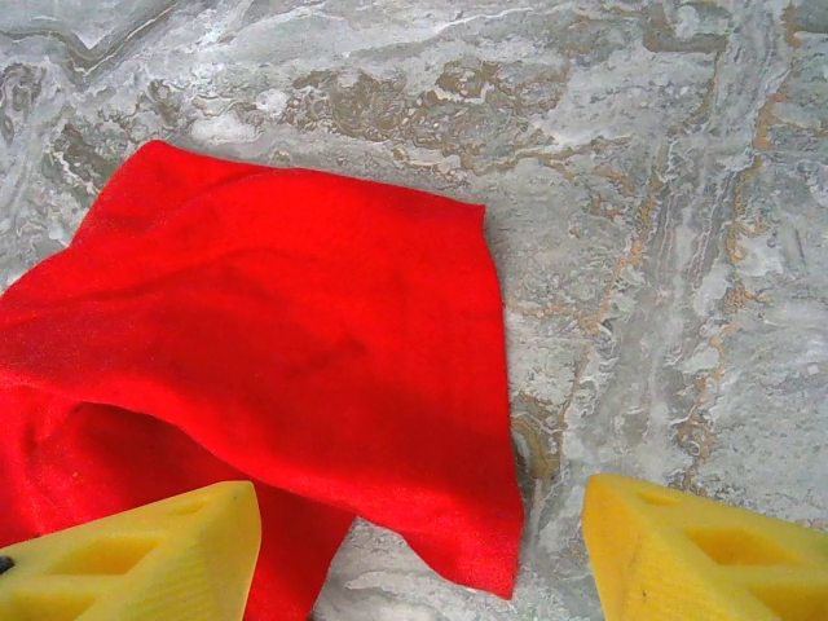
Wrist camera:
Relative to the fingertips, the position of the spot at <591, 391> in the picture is higher.
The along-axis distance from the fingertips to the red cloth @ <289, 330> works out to 10.8 centimeters.
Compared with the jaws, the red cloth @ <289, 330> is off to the left.
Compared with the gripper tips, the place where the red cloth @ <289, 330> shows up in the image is higher.
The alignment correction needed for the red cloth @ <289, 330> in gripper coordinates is 5.1 centimeters to the left and 2.0 centimeters down.
